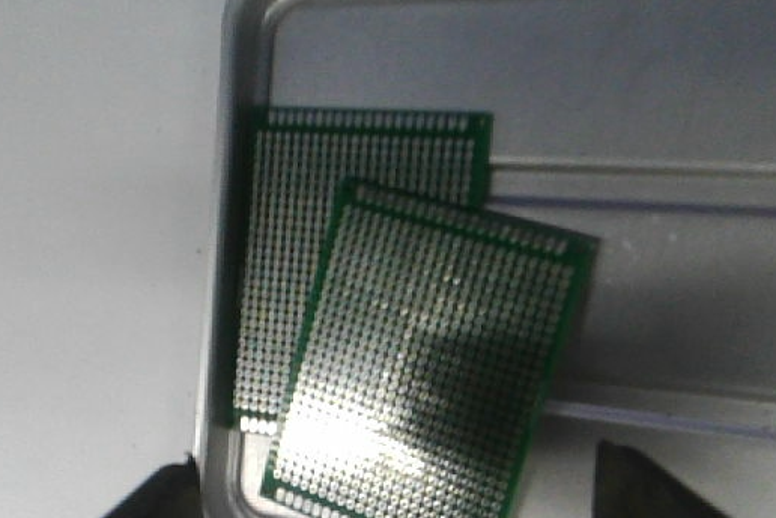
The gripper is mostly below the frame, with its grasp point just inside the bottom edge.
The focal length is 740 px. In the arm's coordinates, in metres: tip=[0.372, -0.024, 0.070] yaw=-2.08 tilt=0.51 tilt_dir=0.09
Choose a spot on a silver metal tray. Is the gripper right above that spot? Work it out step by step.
Silver metal tray: at (680, 107)
Going straight down, the gripper lands at: (477, 457)
Offset right in the picture ~ 0.046 m
Offset up in the picture ~ 0.075 m
Picture right, in the arm's axes = (cos(yaw), sin(yaw)) = (cos(-2.08), sin(-2.08)) = (-0.487, -0.873)
Picture up, in the arm's axes = (-sin(yaw), cos(yaw)) = (0.873, -0.487)
Move = offset right * picture right + offset up * picture up = 0.046 * (-0.487, -0.873) + 0.075 * (0.873, -0.487) = (0.043, -0.077) m
Target = tip + move = (0.372, -0.024) + (0.043, -0.077) = (0.415, -0.101) m
Distance to move = sqrt(0.043**2 + (-0.077)**2) = 0.088 m
Lined up (within 0.02 m)? 0.088 >= 0.02, so no
